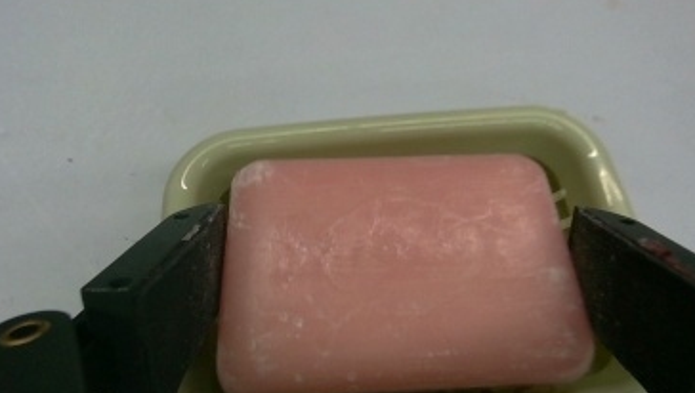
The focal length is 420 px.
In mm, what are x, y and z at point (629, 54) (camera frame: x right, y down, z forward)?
(120, -61, 174)

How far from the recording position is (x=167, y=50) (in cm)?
17.2

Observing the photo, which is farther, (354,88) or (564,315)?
(354,88)

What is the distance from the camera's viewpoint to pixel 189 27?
0.178 m

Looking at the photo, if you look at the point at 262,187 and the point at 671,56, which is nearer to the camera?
the point at 262,187

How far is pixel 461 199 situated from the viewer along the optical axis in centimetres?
9.3

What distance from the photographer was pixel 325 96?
162 mm

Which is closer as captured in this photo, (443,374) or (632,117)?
(443,374)

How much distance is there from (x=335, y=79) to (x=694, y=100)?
145 millimetres

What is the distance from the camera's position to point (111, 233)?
13.6cm

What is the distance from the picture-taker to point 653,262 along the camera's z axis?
0.221ft

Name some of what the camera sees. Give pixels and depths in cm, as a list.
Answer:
- soap [400,277]: 8.5 cm
- pale green dish [380,132]: 11.7 cm

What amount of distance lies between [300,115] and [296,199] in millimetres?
74

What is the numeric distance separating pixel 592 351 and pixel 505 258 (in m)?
0.025

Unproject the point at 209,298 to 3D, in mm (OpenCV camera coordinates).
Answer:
(-27, 20, 81)

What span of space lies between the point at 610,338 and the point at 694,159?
11.6cm

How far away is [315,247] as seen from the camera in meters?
0.087

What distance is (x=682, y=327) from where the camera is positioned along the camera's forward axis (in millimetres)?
62
